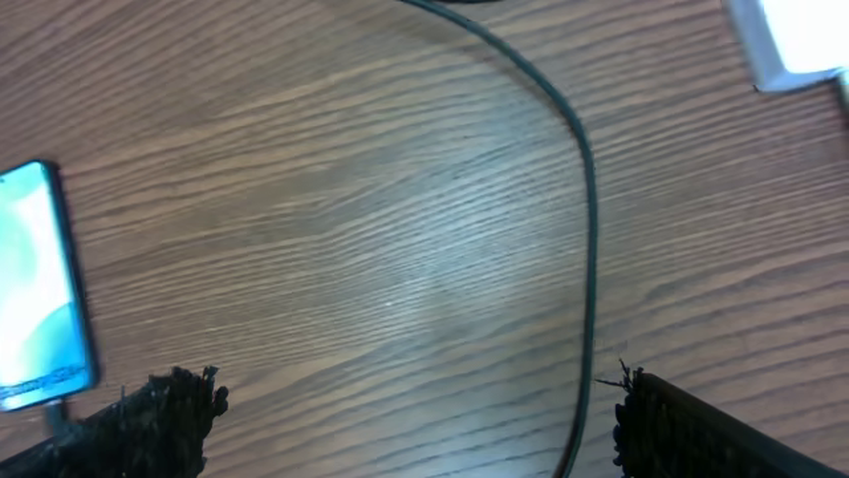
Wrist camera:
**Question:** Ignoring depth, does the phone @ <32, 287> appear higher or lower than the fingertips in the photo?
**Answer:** In the photo, the phone @ <32, 287> appears higher than the fingertips.

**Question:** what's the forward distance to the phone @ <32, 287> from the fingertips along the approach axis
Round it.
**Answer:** Around 17 centimeters forward.

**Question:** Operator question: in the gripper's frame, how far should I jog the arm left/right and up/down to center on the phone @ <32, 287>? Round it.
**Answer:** Move 26 centimeters left and 8 centimeters down.

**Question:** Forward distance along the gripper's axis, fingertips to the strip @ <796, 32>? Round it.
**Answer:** About 14 centimeters.

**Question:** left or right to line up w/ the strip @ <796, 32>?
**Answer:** Should be right.

